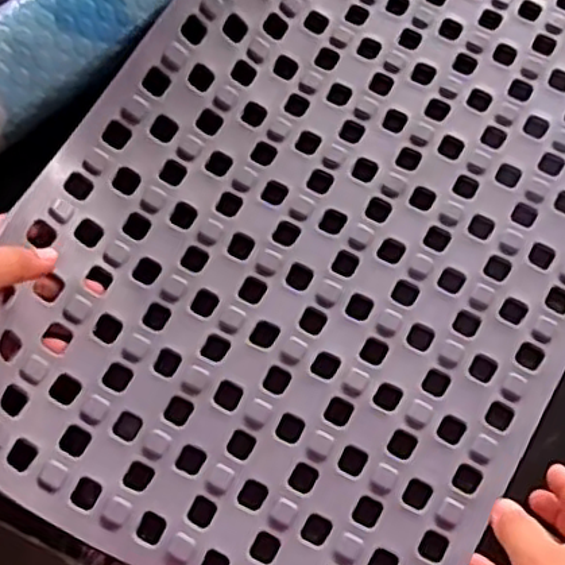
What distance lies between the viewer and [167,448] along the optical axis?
1.723 feet

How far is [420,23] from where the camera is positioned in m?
0.644

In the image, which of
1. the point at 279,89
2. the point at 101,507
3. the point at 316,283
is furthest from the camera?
the point at 279,89

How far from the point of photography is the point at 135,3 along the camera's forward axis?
589 millimetres

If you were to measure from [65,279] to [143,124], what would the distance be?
132mm

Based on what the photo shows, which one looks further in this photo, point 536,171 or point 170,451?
point 536,171

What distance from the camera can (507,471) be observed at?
51.6 cm

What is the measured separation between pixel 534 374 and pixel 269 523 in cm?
20.8

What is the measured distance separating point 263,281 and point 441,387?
145 mm

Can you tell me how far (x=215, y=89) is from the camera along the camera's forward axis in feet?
2.006

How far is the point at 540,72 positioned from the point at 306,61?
0.186 meters

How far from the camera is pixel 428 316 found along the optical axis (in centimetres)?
55.4

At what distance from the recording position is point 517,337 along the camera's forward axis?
54.8 centimetres

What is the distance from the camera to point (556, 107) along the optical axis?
0.615m

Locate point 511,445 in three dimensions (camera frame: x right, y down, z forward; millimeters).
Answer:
(155, 110, 523)

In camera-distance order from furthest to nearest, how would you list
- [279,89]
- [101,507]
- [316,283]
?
[279,89] → [316,283] → [101,507]

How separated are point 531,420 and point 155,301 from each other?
0.273 meters

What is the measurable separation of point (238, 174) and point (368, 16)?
0.179 metres

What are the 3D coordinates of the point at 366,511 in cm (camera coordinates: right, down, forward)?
(3.1, 8.5, 28.9)

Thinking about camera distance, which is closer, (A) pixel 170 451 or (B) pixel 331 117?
(A) pixel 170 451

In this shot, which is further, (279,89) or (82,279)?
(279,89)

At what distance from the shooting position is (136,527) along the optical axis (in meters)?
0.507

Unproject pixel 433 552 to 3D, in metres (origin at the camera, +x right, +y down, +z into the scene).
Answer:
(0.097, 0.173, 0.498)
